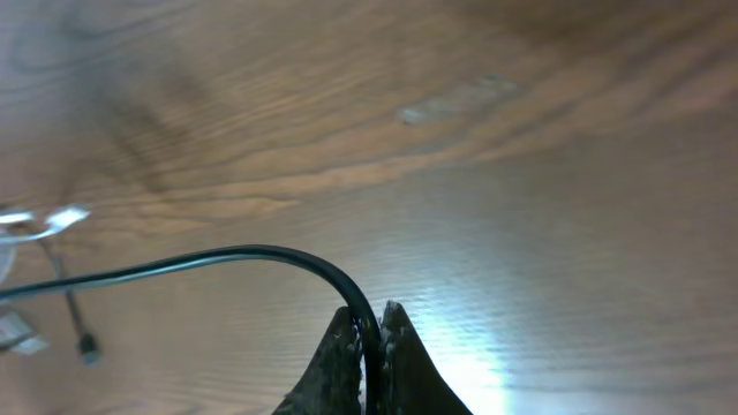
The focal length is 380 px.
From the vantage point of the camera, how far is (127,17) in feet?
1.225

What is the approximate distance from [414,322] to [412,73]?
186mm

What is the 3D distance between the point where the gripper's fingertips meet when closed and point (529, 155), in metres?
0.197

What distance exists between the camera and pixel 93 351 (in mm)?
444

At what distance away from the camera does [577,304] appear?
0.242 meters

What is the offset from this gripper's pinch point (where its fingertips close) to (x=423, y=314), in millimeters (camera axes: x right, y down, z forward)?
(44, 47, 188)

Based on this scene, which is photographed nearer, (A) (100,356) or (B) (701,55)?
(B) (701,55)

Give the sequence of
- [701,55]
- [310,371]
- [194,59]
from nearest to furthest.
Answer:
[310,371] < [701,55] < [194,59]

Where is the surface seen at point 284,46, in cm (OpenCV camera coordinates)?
(-6.7, -13.2, 30.8)

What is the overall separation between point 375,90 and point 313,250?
5.47 inches

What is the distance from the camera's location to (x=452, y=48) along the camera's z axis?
0.258 meters

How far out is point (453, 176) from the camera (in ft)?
0.870

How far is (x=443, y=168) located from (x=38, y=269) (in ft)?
1.725

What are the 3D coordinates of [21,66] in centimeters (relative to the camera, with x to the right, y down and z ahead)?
(-41.5, -16.8, 44.7)

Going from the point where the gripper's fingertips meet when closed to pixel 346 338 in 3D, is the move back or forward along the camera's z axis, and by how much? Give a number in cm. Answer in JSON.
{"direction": "back", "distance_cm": 1.9}

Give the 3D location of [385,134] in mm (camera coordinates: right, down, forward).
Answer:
(15, -54, 282)

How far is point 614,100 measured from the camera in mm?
225

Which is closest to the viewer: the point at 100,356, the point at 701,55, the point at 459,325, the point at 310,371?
the point at 310,371

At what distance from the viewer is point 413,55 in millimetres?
269

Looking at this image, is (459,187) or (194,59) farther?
(194,59)

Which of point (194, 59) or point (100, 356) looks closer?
point (194, 59)

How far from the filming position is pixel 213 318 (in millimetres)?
365

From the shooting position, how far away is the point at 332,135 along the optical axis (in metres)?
0.298

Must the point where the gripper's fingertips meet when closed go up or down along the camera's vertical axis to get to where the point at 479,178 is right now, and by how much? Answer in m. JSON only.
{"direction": "up", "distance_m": 0.054}

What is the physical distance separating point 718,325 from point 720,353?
0.016 meters

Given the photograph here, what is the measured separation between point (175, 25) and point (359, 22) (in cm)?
19.0

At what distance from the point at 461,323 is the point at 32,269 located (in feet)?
1.771
